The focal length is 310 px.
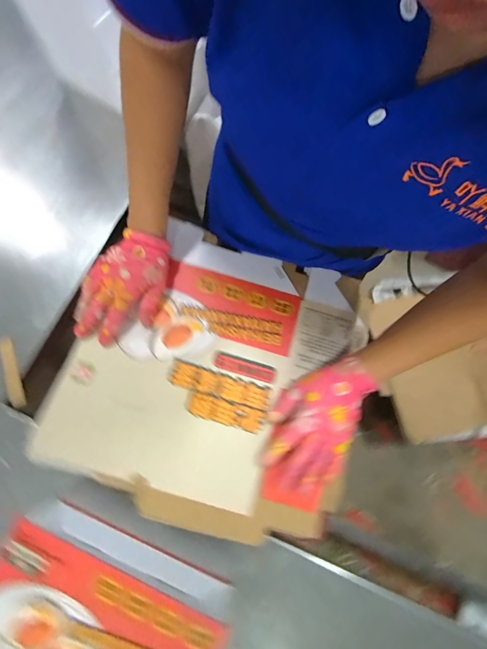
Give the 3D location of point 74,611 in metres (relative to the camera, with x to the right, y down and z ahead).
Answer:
(-0.192, 0.327, 0.350)

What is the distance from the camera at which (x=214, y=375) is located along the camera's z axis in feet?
1.366

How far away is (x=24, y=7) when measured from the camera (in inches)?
21.40

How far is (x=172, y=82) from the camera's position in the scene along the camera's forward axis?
348 mm

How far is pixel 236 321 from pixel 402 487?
3.888 ft

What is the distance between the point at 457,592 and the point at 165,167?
59.93 inches

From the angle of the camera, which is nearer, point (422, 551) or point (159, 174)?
point (159, 174)

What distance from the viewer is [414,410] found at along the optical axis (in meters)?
1.047

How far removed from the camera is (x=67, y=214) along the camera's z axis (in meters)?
0.593

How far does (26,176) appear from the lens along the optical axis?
1.925 ft

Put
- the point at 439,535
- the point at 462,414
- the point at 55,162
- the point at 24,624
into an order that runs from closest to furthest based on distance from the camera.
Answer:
1. the point at 24,624
2. the point at 55,162
3. the point at 462,414
4. the point at 439,535

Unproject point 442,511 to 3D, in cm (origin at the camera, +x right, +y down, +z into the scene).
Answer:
(77.6, 73.1, 119.7)

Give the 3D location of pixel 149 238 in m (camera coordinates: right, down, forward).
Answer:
(-0.126, -0.115, 0.411)

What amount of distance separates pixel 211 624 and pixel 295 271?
458 mm

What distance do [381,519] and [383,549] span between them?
95 millimetres

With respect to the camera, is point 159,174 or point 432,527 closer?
point 159,174

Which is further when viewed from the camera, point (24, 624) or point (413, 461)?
point (413, 461)

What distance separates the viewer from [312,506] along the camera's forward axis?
37.7 cm

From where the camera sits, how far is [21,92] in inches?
25.14

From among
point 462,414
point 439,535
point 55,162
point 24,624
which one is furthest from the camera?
point 439,535

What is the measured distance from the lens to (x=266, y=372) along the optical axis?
0.424 meters

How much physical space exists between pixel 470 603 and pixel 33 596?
1351mm

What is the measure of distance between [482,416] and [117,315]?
117.4cm
